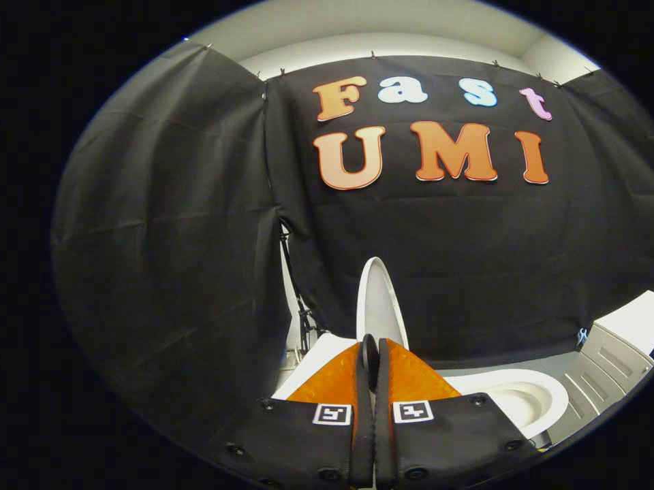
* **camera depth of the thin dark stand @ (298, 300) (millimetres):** 1343
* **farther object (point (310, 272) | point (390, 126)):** point (310, 272)
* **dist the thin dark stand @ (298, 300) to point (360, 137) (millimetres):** 1108
